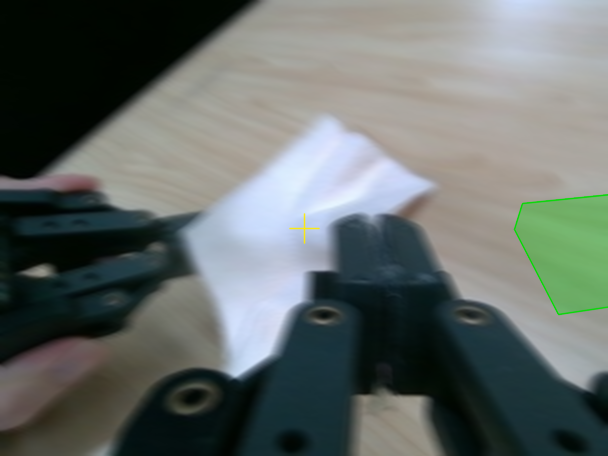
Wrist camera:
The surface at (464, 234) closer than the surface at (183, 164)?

yes

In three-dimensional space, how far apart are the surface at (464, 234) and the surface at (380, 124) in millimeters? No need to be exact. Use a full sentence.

As the crow flies, the surface at (464, 234) to the surface at (380, 124) is 113 mm.

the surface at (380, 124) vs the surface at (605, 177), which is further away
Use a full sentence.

Between the surface at (380, 124) and the surface at (605, 177), the one lying at greater depth is the surface at (380, 124).

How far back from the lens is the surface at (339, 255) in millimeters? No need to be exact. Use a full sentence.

The depth of the surface at (339, 255) is 88 mm.

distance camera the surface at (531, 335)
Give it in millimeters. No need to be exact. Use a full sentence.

The surface at (531, 335) appears at a camera distance of 162 mm.

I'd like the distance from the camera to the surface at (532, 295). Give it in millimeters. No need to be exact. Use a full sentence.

Looking through the camera, the surface at (532, 295) is about 171 mm away.

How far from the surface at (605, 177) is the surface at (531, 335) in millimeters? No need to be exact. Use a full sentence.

The Euclidean distance from the surface at (531, 335) to the surface at (605, 177) measures 93 mm.

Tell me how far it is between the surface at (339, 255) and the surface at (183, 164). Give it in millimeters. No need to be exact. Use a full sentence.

The distance separating the surface at (339, 255) and the surface at (183, 164) is roughly 288 mm.

